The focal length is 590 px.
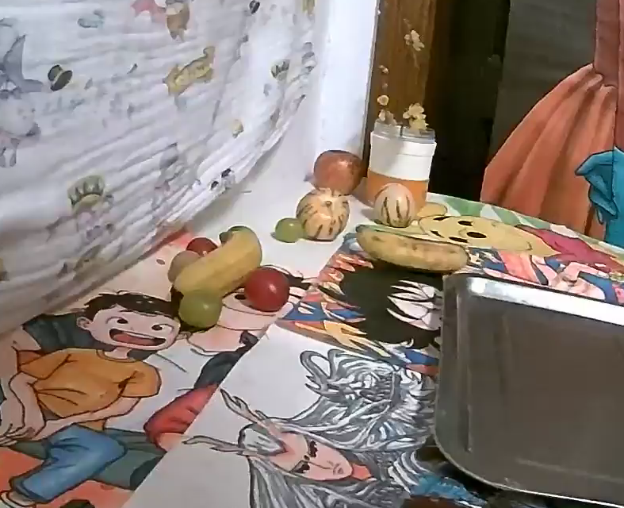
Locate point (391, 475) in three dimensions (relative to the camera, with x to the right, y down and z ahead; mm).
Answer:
(37, 99, 251)

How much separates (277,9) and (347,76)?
0.269m

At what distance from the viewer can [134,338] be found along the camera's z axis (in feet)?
1.145

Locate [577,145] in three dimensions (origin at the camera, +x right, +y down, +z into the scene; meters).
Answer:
(0.451, -0.200, 0.928)

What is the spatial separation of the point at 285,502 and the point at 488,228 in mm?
560

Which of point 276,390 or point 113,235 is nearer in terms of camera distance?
point 276,390

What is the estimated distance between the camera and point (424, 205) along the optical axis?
0.772 meters

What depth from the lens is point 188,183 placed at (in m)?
0.464

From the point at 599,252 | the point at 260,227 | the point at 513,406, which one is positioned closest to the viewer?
the point at 513,406

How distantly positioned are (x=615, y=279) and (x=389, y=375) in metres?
0.329

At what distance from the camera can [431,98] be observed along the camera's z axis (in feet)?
2.849

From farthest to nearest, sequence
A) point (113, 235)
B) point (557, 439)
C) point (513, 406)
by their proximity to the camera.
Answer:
1. point (113, 235)
2. point (513, 406)
3. point (557, 439)

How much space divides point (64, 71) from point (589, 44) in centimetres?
87.3

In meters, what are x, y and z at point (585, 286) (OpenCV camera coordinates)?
(0.264, 0.023, 0.526)

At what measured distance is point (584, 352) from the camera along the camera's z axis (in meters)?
0.413

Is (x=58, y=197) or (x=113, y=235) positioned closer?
(x=58, y=197)

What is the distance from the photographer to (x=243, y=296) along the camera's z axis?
0.436 metres

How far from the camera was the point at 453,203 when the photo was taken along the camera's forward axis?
0.789 meters

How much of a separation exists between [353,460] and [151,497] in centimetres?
9.6

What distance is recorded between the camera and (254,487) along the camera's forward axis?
23.0cm

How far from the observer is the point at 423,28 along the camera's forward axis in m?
0.761

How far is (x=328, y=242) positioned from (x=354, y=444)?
1.096 feet

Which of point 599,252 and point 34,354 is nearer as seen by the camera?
point 34,354
